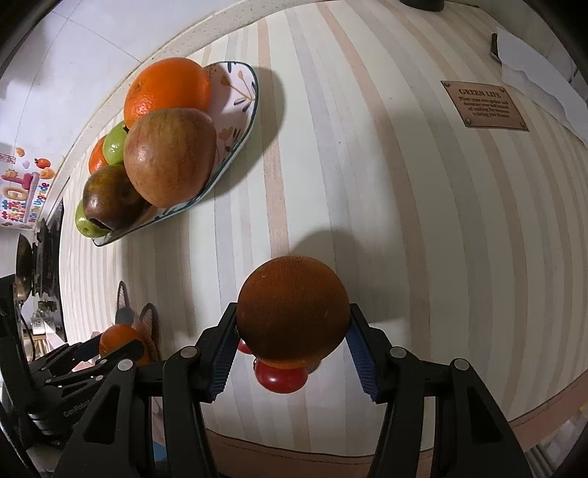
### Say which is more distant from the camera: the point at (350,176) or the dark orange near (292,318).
The point at (350,176) is more distant.

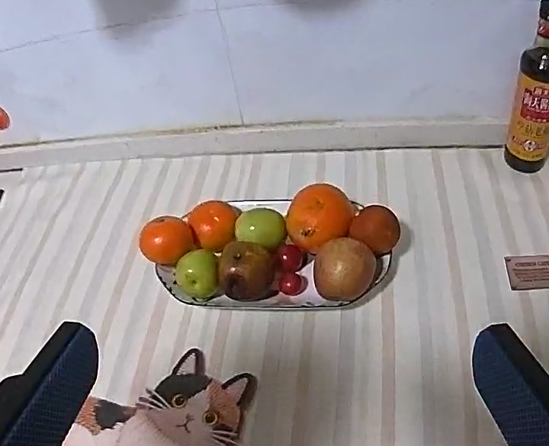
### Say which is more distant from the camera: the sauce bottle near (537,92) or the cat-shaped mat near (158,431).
The sauce bottle is more distant.

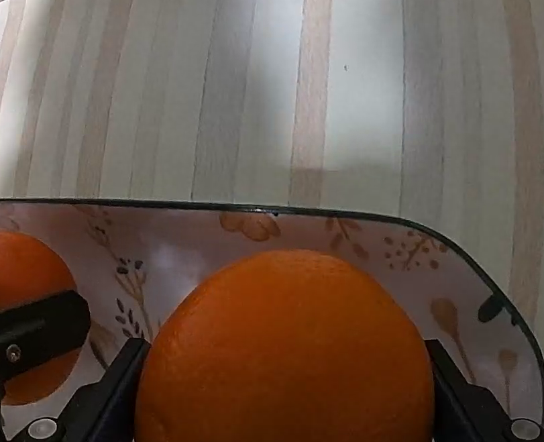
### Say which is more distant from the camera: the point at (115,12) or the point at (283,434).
The point at (115,12) is more distant.

